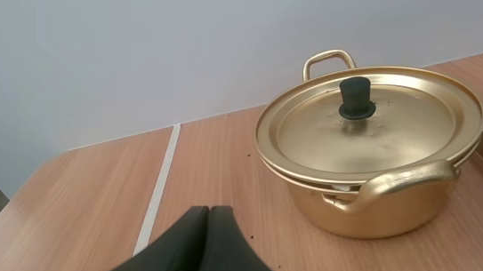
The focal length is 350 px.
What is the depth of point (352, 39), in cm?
44.8
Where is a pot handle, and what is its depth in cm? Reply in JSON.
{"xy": [437, 172], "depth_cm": 18.0}
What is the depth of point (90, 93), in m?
0.485
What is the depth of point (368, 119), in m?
0.260
